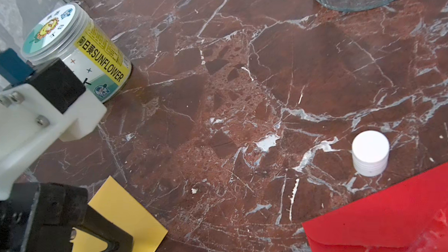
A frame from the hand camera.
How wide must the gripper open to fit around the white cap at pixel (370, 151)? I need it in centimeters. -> About 2.4 centimeters.
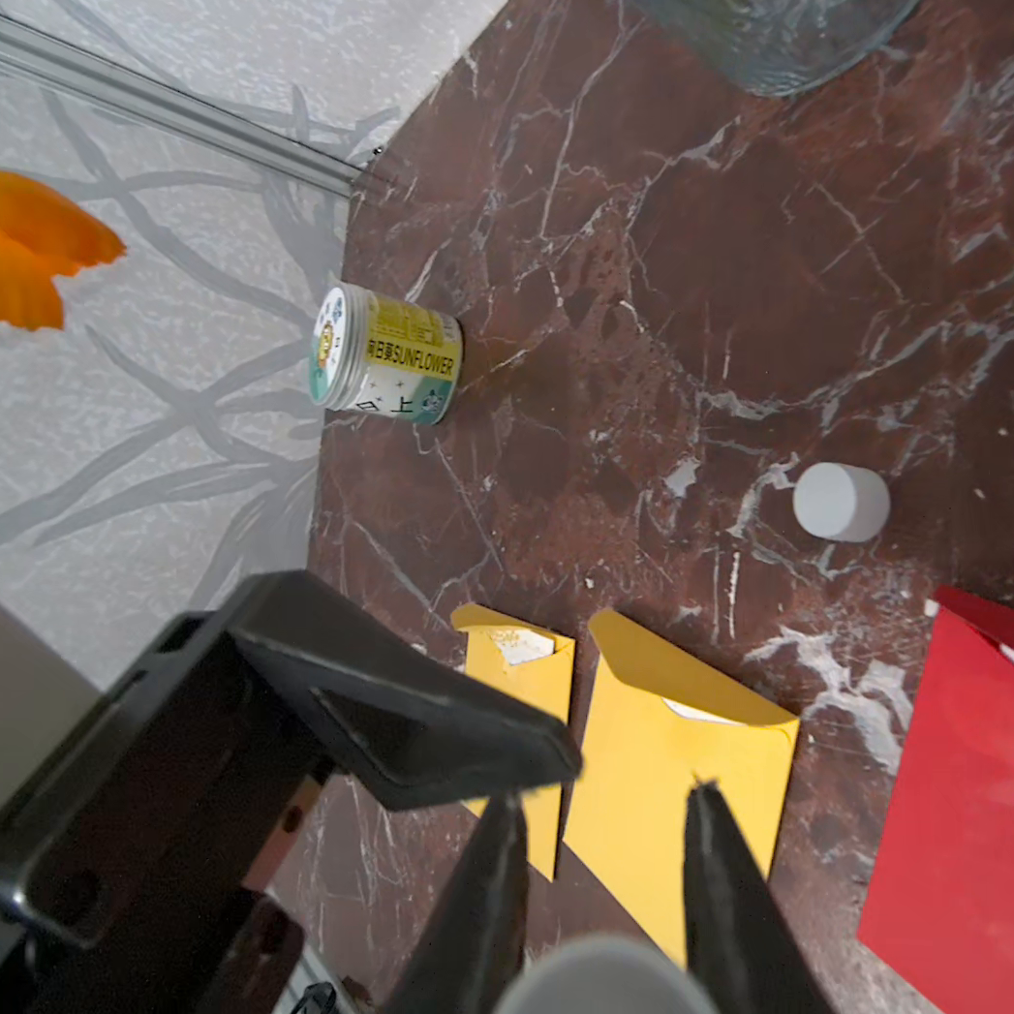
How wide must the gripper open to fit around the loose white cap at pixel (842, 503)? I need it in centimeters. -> About 3.1 centimeters.
